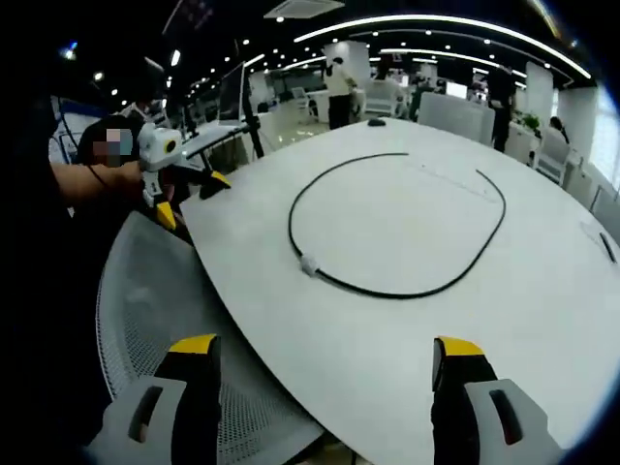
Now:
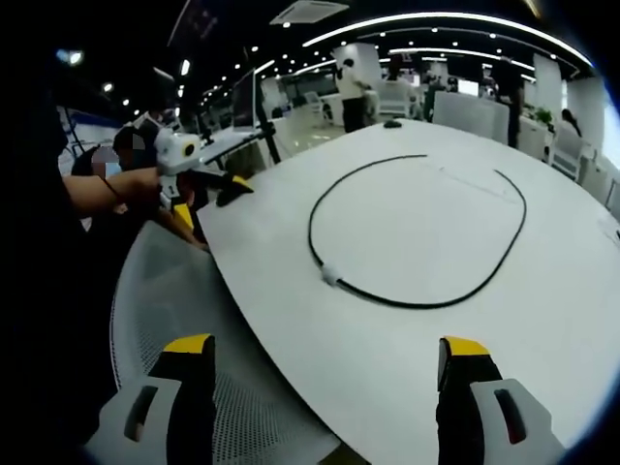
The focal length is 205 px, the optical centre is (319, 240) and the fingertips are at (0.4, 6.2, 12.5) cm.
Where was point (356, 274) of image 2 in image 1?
[334, 264]
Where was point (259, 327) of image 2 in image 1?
[241, 317]
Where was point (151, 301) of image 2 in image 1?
[137, 294]
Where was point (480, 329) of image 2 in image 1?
[457, 321]
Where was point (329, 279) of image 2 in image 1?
[308, 269]
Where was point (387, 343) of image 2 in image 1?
[365, 332]
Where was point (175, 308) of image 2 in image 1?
[160, 300]
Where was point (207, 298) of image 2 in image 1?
[191, 290]
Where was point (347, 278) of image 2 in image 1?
[325, 268]
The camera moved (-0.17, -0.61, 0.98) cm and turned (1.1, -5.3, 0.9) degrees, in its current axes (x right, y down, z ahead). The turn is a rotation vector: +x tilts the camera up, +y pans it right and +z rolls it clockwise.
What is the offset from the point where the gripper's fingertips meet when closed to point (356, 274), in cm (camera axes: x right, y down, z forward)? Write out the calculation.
In image 1: (334, 264)
Lens distortion: small
With the camera's turn undone = (334, 264) rotated by (-1.1, 5.3, -0.9) degrees = (354, 268)
Parallax in y = 268 - 274 = -6 px, too small to triangulate
Estimated depth ~ 29.9 cm
Right of the camera ~ 5.5 cm
Down from the camera ~ 5.1 cm
From the fingertips = (right, down, depth) - fingertips = (5.5, 5.1, 29.9) - (0.4, 6.2, 12.5) = (5.1, -1.1, 17.4) cm
Between the fingers? no
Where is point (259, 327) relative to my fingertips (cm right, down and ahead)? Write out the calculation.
In image 1: (241, 317)
Lens distortion: small
With the camera's turn undone = (241, 317) rotated by (-1.1, 5.3, -0.9) degrees = (263, 320)
Parallax in y = 320 - 327 = -7 px, too small to triangulate
Estimated depth ~ 26.3 cm
Right of the camera ~ -8.5 cm
Down from the camera ~ 12.4 cm
From the fingertips = (right, down, depth) - fingertips = (-8.5, 12.4, 26.3) - (0.4, 6.2, 12.5) = (-8.9, 6.2, 13.8) cm
Between the fingers? no
